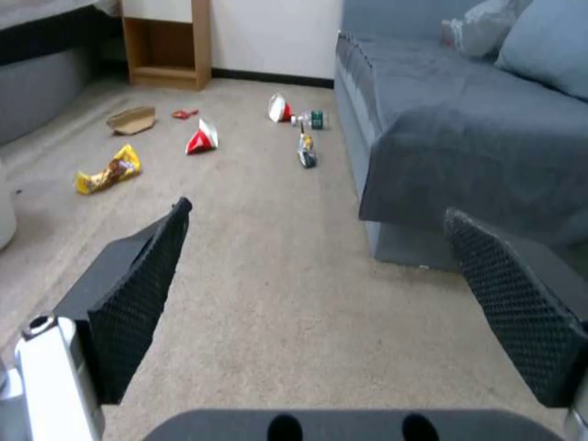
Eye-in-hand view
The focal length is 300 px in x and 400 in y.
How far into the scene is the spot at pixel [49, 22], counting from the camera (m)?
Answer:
~1.156 m
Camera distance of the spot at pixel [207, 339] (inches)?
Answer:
~20.3 in
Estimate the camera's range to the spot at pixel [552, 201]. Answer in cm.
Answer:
~55.4 cm
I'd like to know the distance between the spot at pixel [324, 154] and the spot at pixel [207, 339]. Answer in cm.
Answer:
~77.7 cm
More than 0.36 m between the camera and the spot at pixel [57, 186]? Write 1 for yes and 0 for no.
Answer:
1
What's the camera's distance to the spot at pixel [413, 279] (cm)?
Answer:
~65.7 cm
